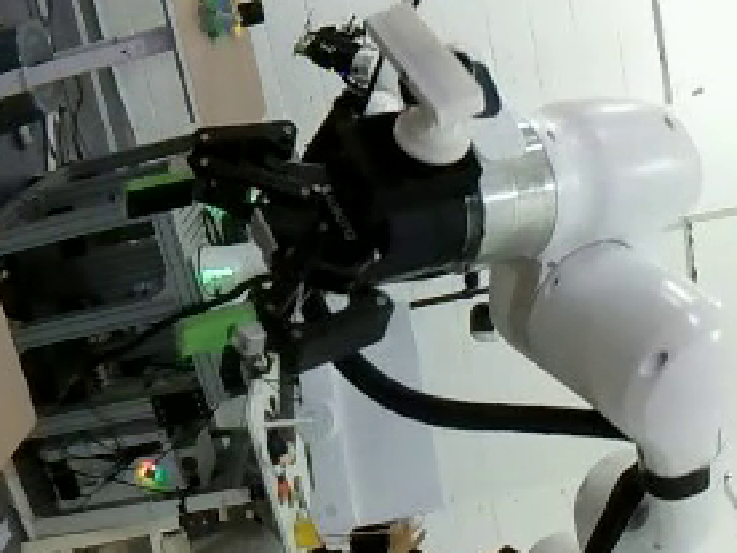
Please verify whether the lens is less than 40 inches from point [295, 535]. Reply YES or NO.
NO
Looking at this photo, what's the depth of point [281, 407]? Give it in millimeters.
2673 millimeters
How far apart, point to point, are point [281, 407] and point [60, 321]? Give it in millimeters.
656 millimeters
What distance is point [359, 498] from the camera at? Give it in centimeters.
235 centimeters
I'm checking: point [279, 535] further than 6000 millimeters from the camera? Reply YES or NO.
NO
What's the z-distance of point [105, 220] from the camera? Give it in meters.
2.38 meters
